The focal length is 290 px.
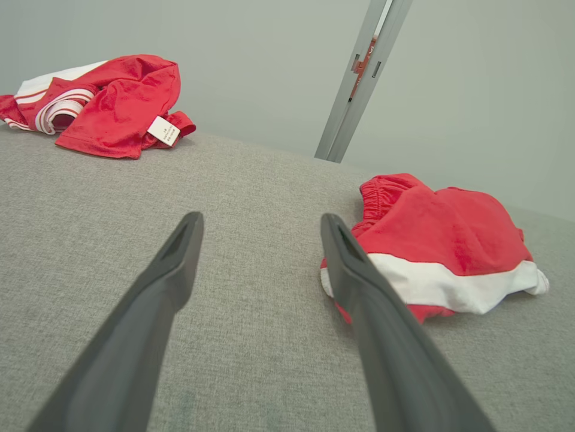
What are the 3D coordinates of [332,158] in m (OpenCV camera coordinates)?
(0.119, -0.154, 0.789)

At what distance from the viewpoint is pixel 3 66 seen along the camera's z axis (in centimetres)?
59.0

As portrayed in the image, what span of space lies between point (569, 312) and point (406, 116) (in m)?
0.536

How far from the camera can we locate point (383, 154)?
787 mm

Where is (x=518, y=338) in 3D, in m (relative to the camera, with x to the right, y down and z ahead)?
(0.193, 0.102, 0.262)

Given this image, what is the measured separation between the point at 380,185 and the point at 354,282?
0.831 feet

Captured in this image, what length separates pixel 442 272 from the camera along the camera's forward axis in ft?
0.703

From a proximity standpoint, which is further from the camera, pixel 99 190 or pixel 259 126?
pixel 259 126

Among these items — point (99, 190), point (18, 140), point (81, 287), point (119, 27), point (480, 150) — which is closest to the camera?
point (81, 287)

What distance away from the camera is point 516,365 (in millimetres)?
240

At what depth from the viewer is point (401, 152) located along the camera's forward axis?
786mm

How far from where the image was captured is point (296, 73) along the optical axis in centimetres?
65.6

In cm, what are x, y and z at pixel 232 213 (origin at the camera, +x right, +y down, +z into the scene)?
(-5.3, -0.2, 27.7)

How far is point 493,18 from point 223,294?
779 millimetres

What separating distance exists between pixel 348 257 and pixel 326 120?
68.7cm

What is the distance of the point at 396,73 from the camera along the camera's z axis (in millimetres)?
671

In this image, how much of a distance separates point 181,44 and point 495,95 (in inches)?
28.71

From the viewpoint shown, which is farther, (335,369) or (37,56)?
(37,56)

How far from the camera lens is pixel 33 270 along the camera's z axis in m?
0.176

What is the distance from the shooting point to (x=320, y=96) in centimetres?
69.0

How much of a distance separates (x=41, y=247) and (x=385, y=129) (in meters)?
0.737

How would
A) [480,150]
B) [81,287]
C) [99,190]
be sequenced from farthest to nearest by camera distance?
1. [480,150]
2. [99,190]
3. [81,287]

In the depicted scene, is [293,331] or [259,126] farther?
[259,126]
